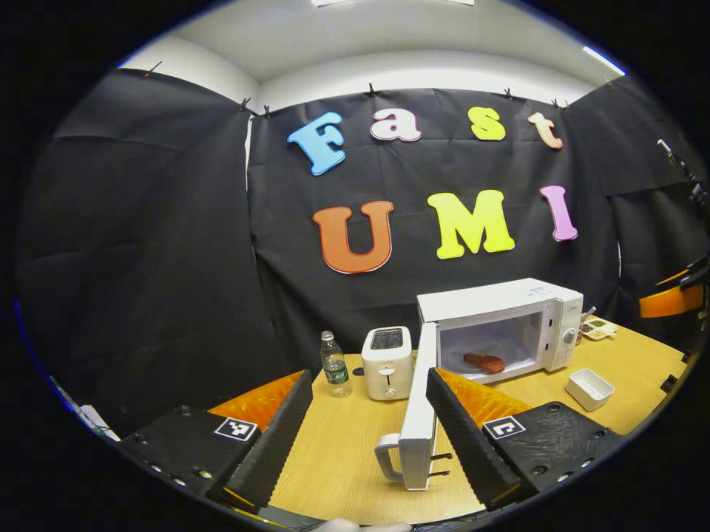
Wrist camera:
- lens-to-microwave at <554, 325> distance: 0.388 m
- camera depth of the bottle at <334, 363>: 0.521 m
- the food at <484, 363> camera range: 0.472 m
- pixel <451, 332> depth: 0.633 m
